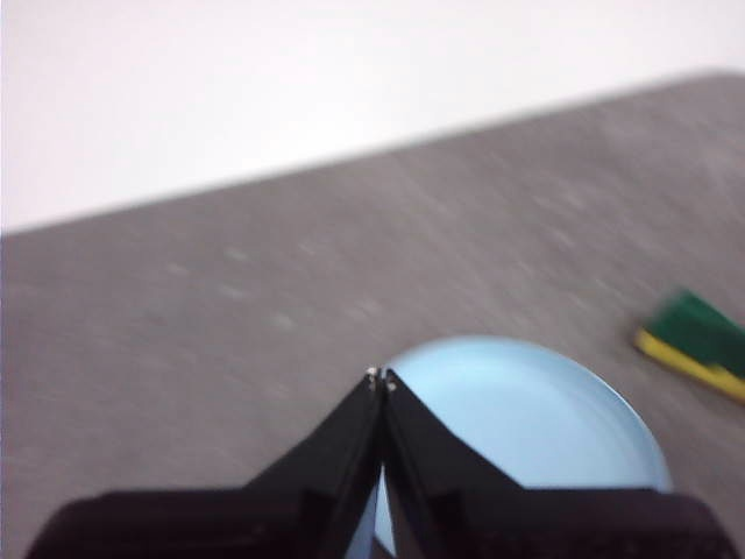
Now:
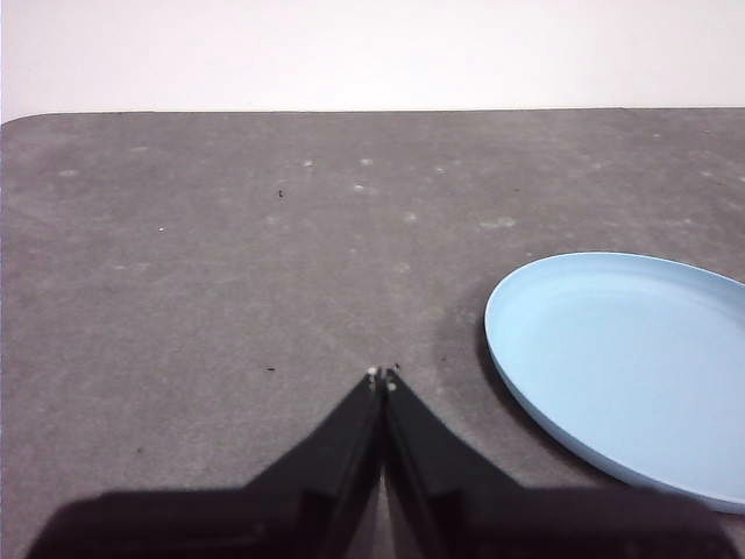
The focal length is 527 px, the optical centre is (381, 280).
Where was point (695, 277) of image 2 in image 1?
[524, 348]
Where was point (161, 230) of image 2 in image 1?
[42, 402]
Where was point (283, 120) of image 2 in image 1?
[148, 216]
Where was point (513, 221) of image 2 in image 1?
[378, 304]
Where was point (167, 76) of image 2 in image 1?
[16, 199]
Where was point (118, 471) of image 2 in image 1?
out of view
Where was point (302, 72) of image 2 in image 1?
[156, 165]
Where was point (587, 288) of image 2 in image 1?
[439, 376]
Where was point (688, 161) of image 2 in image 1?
[527, 188]
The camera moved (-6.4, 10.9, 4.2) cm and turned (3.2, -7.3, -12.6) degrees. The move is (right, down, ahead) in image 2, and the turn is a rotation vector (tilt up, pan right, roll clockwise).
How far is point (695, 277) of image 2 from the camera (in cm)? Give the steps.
Same point in image 1: (524, 348)
Lens distortion: small
Corrected for the turn = (524, 348) rotated by (-3.2, 7.3, 12.6) degrees = (578, 420)
Shift in y = 420 - 277 = 143 px
Pixels from centre = 420 - 280 = 140 px
Depth = (focal length · move down - pixels from centre · move ahead) / shift = (527 · 10.9 - 140 · 4.2) / 143 = (5744.3 - 588) / 143 = 5156.3 / 143 = 36.1 cm
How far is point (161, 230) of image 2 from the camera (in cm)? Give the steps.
Same point in image 1: (42, 402)
Lens distortion: small
Corrected for the turn = (42, 402) rotated by (-3.2, 7.3, 12.6) degrees = (107, 358)
Shift in y = 358 - 230 = 128 px
Pixels from centre = 358 - 280 = 78 px
Depth = (focal length · move down - pixels from centre · move ahead) / shift = (527 · 10.9 - 78 · 4.2) / 128 = (5744.3 - 327.6) / 128 = 5416.7 / 128 = 42.3 cm
